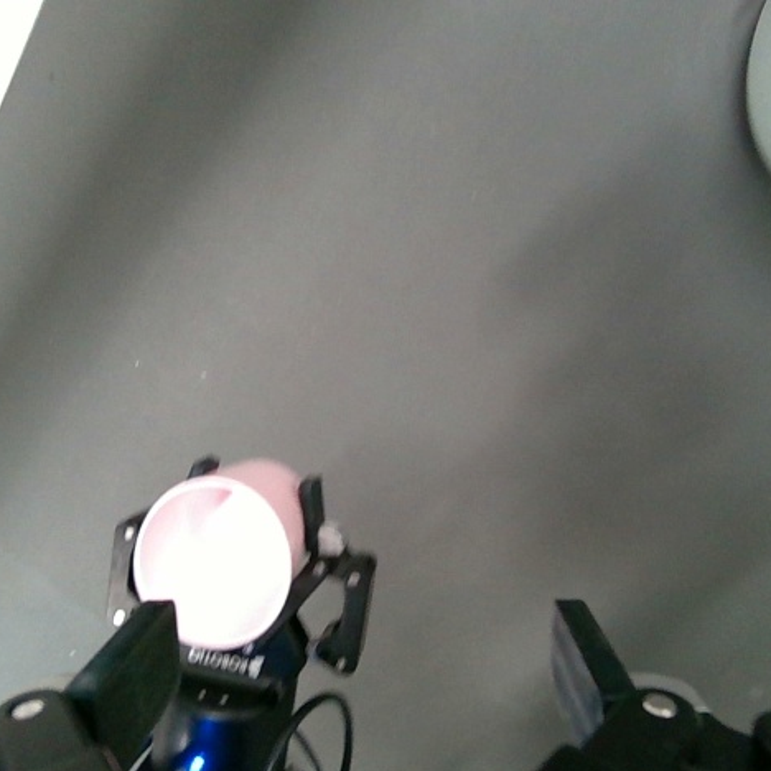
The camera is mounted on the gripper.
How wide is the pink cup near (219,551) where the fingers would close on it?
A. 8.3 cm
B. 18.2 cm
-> A
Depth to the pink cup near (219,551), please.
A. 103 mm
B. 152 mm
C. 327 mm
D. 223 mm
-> C
